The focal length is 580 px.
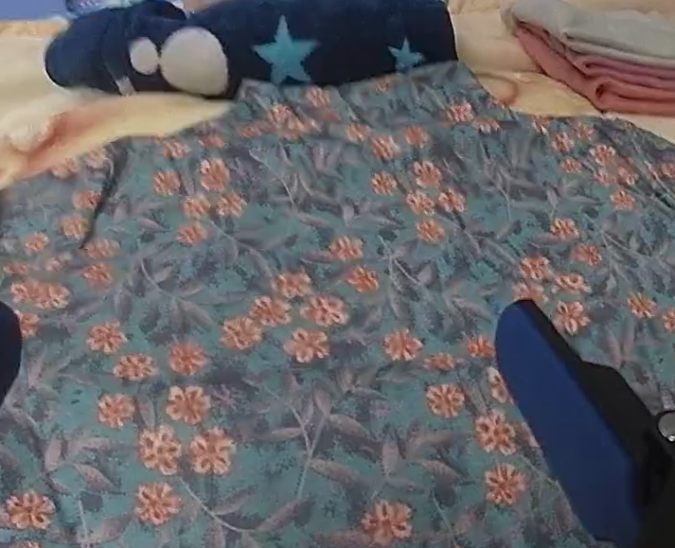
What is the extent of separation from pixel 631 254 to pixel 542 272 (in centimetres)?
6.1

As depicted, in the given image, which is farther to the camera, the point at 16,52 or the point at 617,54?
the point at 16,52

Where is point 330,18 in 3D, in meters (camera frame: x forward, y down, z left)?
(0.419, -0.196, 0.002)

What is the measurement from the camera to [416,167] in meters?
0.37

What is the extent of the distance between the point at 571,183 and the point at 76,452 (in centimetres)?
32.7

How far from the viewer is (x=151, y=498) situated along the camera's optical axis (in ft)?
0.69

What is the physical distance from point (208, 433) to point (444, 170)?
0.743 feet

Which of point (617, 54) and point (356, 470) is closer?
point (356, 470)

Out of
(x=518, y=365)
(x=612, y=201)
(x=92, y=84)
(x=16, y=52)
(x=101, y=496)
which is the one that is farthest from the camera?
(x=16, y=52)

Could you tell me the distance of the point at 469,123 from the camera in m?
0.38

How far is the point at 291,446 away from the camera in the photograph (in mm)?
229

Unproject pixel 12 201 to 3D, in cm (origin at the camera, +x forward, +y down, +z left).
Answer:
(33.2, -4.0, 20.8)

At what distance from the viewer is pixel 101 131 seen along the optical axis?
1.313 ft

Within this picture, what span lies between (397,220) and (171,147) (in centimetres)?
15.1

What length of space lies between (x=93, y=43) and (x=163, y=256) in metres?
0.26

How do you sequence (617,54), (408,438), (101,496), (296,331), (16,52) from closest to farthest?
(101,496) < (408,438) < (296,331) < (617,54) < (16,52)

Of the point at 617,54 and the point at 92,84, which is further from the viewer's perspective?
the point at 92,84

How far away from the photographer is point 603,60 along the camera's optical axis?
0.42m

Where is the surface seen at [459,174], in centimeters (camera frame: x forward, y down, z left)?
(36.9, -6.2, -8.0)

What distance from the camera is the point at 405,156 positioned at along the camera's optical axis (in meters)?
0.37

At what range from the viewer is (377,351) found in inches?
10.79

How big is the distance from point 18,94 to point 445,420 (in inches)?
19.89

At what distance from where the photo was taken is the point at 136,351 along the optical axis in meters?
0.26
